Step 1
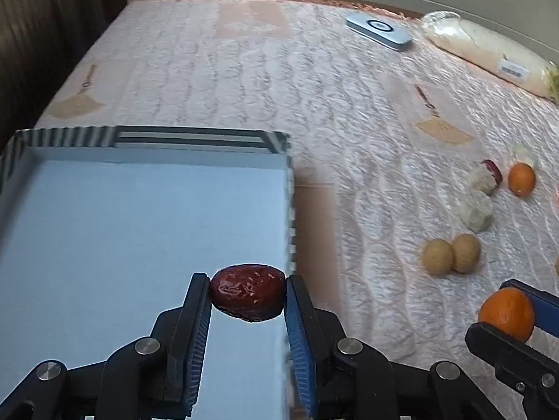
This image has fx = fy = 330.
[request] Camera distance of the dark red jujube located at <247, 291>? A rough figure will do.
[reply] 11 cm.
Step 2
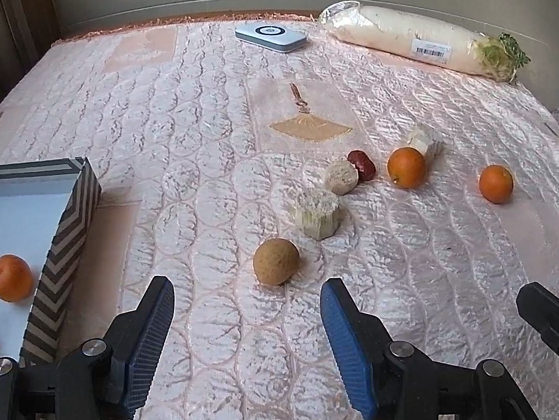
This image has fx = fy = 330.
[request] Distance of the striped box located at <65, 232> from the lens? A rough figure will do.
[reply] 18 cm.
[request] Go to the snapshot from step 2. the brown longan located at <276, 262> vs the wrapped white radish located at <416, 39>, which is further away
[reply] The wrapped white radish.
